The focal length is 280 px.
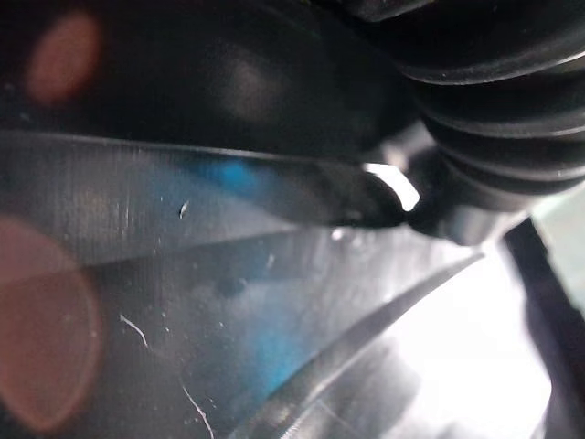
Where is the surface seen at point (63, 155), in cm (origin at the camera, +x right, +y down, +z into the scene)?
(-6.4, -2.0, 7.4)

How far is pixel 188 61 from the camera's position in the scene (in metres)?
0.075

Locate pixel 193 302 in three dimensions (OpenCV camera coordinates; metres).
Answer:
(-0.038, 0.027, 0.098)

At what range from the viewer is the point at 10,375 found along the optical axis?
7.1 centimetres

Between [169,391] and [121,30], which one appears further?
[169,391]

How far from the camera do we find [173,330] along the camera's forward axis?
9.5 centimetres

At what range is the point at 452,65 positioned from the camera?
0.059m

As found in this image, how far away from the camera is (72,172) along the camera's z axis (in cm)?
7.6

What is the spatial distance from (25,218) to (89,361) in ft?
0.145

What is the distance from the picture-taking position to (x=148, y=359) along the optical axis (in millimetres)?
91

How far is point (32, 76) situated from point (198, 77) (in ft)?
0.123

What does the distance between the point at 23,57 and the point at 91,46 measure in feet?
0.047

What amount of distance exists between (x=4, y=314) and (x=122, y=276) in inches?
1.07

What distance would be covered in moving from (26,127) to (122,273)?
0.045 metres

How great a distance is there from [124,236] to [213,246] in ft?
0.091

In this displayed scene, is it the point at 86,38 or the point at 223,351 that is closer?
the point at 86,38

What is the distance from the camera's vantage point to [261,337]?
114mm

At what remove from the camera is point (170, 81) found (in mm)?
76

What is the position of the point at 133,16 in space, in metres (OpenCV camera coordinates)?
(-0.039, -0.049, 0.064)

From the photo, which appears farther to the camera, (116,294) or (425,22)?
(116,294)

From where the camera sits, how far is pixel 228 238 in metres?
0.104
